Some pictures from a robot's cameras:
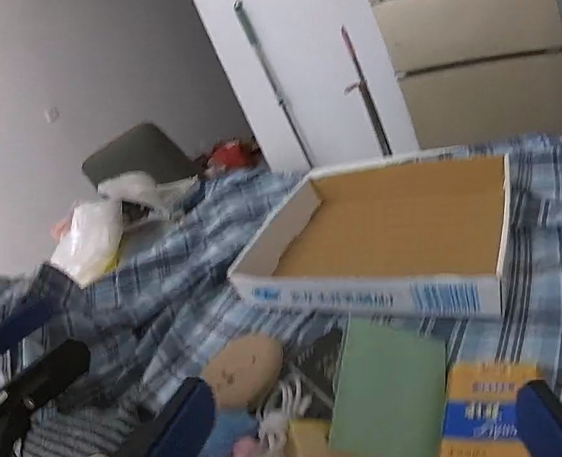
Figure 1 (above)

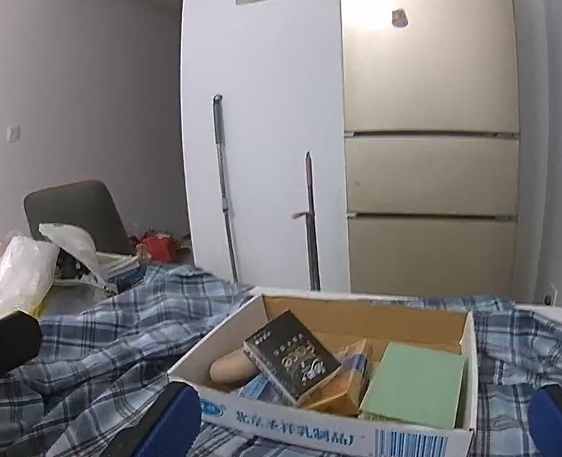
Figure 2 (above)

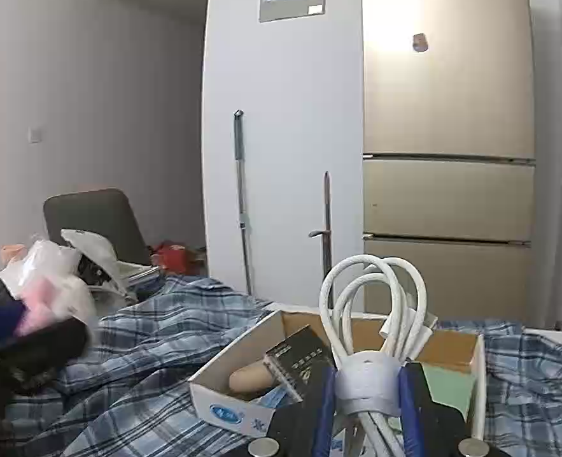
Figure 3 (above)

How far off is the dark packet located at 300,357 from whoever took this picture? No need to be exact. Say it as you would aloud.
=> Thirty centimetres
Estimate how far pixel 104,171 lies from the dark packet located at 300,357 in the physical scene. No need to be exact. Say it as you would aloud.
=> Two hundred ninety-seven centimetres
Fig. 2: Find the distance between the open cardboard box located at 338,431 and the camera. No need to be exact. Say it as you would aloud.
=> Twenty-four centimetres
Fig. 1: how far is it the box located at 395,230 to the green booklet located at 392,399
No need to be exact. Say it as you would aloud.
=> Twenty-one centimetres
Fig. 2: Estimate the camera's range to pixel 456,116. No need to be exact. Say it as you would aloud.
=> One hundred centimetres
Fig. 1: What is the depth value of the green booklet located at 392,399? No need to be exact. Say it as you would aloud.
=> Twenty centimetres
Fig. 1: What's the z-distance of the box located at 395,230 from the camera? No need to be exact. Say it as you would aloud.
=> Thirty-eight centimetres
